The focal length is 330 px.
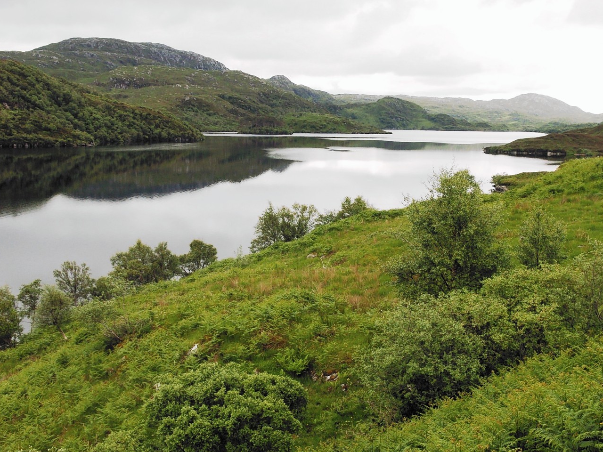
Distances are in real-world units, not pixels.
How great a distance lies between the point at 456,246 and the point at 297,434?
7.78m

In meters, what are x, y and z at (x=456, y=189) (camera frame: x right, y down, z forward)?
(5.50, -1.26, 11.56)

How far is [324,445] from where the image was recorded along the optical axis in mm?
8666

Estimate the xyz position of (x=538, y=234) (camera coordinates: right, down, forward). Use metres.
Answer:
(8.66, 0.31, 11.82)

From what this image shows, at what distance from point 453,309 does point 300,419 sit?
5521mm

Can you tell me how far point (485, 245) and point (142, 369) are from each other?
14438mm

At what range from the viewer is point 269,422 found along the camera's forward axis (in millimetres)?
8236

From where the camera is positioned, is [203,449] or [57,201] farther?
[57,201]

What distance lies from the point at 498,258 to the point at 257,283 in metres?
14.9

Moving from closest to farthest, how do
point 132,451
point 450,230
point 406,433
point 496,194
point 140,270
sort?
1. point 406,433
2. point 132,451
3. point 450,230
4. point 496,194
5. point 140,270

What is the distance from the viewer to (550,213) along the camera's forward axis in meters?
21.6

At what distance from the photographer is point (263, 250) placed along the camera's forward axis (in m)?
33.1

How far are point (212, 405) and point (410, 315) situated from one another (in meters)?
5.48

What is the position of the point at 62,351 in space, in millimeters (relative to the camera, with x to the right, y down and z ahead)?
(-12747, 6762, 18172)

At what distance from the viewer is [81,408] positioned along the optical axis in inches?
516

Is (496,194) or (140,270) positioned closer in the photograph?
(496,194)

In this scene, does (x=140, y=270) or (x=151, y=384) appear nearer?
(x=151, y=384)

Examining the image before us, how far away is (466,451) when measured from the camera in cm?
517

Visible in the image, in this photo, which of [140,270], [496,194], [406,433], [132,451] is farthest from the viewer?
[140,270]

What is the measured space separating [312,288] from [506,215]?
15731mm

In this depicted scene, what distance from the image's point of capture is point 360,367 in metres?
10.7

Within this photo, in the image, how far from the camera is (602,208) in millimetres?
21614

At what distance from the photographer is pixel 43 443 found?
474 inches
